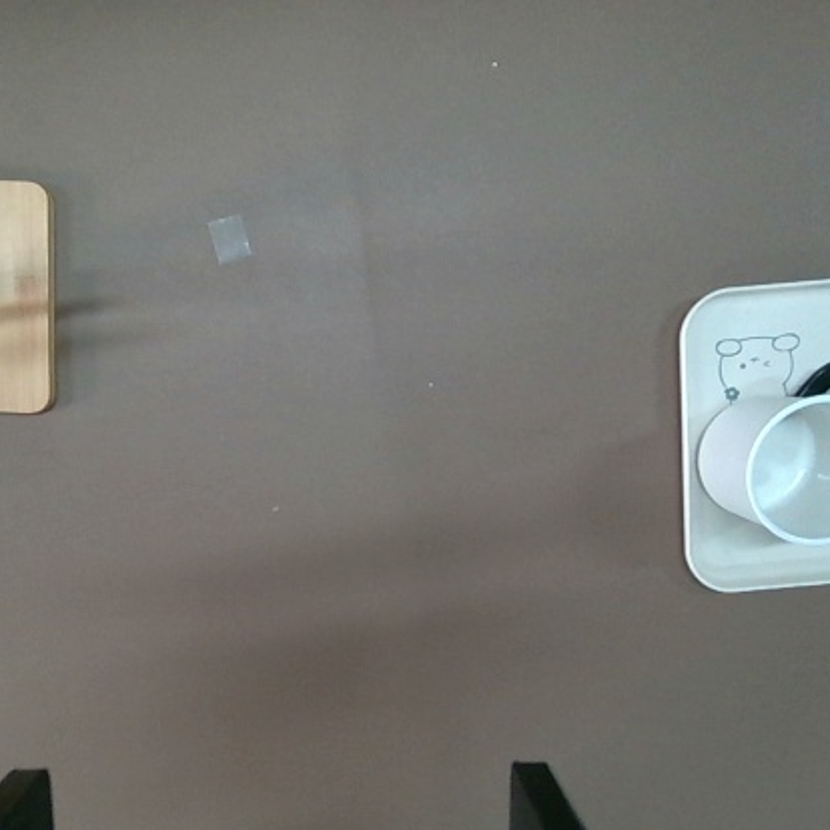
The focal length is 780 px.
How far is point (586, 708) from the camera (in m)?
0.59
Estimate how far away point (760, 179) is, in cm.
53.6
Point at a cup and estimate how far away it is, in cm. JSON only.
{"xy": [802, 466], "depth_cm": 56.5}
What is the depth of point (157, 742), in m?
0.60
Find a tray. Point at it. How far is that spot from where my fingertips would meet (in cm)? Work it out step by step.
Where the fingertips would meet: at (286, 783), depth ~ 16.4 cm
Tray: at (750, 339), depth ~ 55.1 cm
Forward = object depth - fingertip depth = 55.1 - 16.4 = 38.7 cm
Right of the fingertips ~ 30.7 cm
Down from the fingertips ~ -16.9 cm
Distance = sqrt(forward**2 + right**2 + down**2) = sqrt(38.7**2 + 30.7**2 + (-16.9)**2) = 52.2 cm
